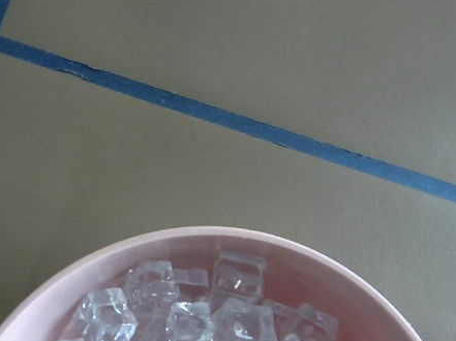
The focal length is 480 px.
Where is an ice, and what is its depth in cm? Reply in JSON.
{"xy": [103, 316], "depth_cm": 22.5}
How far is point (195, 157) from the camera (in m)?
0.290
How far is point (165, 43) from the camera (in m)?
0.295
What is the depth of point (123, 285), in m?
0.229
